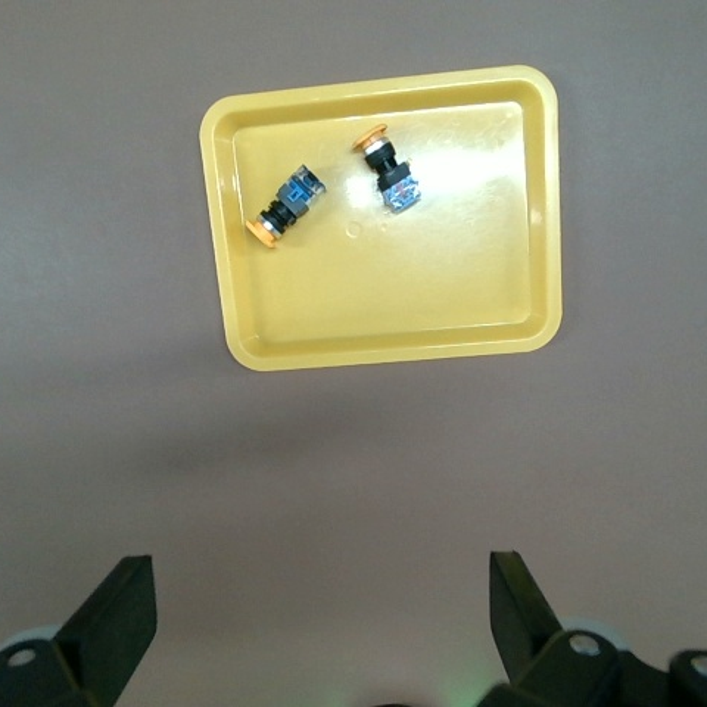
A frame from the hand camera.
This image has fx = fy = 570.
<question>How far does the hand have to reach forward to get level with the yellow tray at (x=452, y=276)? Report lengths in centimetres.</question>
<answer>42.4 cm.</answer>
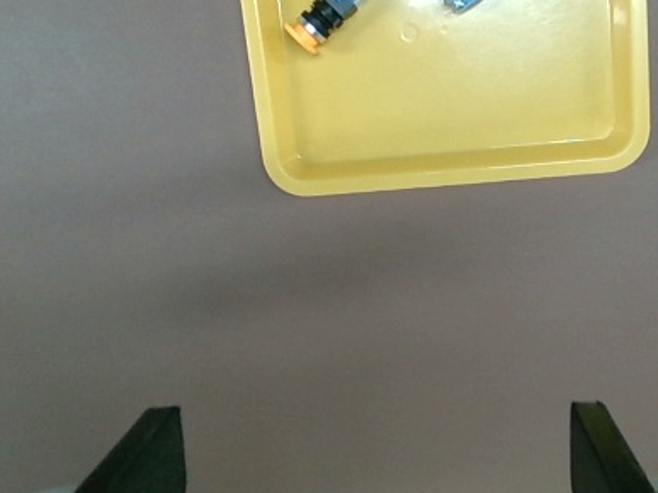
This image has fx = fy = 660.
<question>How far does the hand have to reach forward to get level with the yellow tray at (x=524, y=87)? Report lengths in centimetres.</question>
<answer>42.4 cm.</answer>
